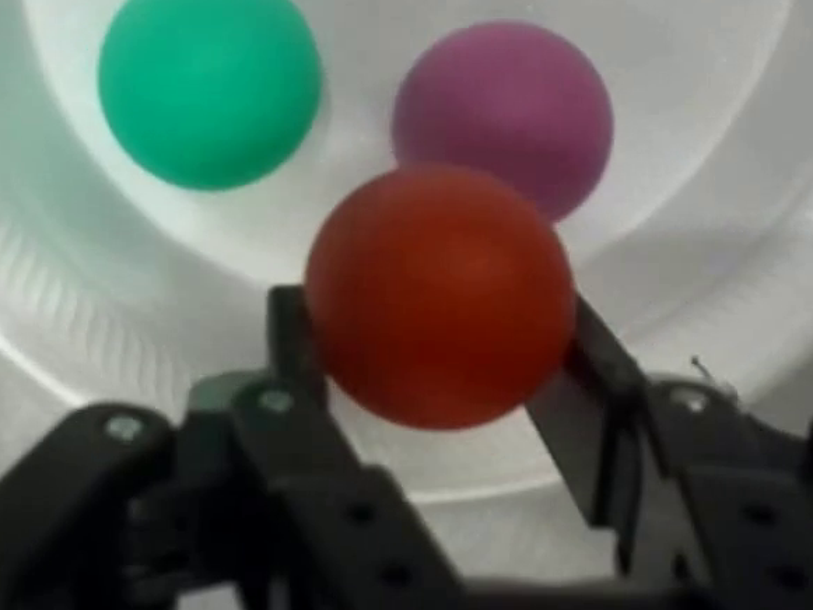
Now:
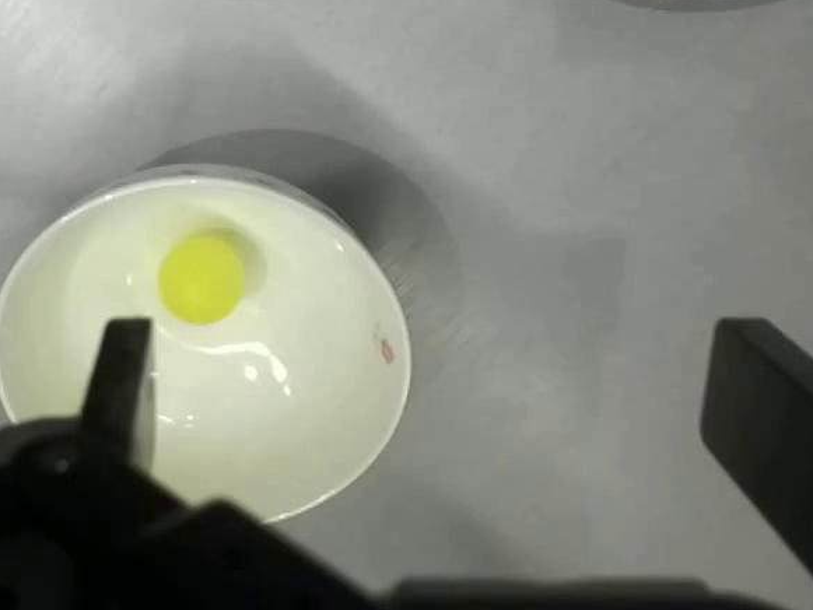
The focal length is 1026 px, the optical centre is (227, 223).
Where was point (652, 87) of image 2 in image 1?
hidden
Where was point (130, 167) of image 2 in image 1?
out of view
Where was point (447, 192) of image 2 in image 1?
out of view
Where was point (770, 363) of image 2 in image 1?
on the gripper
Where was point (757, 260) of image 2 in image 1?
out of view
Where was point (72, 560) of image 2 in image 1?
on the gripper
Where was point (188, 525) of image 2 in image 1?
on the gripper
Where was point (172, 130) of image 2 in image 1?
out of view
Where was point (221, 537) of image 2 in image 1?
on the gripper
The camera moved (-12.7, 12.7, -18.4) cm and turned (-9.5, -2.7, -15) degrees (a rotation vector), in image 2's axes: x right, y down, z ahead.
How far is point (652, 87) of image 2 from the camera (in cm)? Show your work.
In image 1: hidden, so can't triangulate
Depth ≈ 44.4 cm
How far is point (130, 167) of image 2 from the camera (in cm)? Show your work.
In image 1: out of view, so can't triangulate
Depth ≈ 47.4 cm
